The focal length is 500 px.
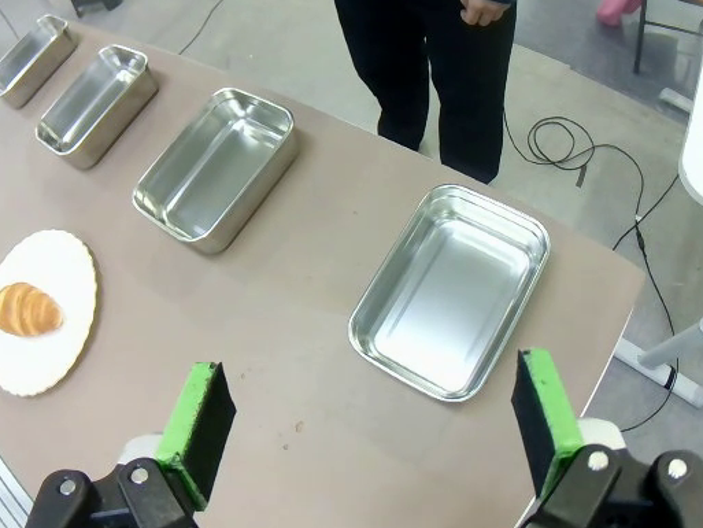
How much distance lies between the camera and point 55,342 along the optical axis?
0.522 metres

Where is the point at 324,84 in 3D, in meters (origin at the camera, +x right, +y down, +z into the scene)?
(-0.105, -0.677, 1.783)

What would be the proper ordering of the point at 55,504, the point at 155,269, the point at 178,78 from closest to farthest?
the point at 55,504 → the point at 155,269 → the point at 178,78

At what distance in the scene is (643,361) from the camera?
43.97 inches

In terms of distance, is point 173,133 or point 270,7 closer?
point 173,133

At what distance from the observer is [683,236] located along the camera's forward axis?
1.299 metres

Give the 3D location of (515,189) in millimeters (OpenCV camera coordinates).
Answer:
(511, -230, 1472)

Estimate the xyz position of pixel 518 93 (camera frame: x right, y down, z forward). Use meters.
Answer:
(0.589, -0.600, 1.609)

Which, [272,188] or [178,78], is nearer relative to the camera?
[272,188]

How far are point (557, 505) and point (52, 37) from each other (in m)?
1.031

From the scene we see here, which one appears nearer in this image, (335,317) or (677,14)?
(335,317)

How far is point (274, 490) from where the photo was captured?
43.0 cm

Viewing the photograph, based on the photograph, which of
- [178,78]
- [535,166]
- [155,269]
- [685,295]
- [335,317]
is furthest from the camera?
[535,166]

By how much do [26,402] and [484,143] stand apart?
3.709 feet

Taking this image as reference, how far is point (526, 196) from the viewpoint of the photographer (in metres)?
1.456

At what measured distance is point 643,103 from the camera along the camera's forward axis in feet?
4.940

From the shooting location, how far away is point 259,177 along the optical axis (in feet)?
1.670

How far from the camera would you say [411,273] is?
485 mm

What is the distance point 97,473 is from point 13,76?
0.752m

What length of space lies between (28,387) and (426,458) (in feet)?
1.537

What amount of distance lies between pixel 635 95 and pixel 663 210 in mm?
483

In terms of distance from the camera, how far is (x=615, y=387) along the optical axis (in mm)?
1174

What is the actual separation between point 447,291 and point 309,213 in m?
0.171
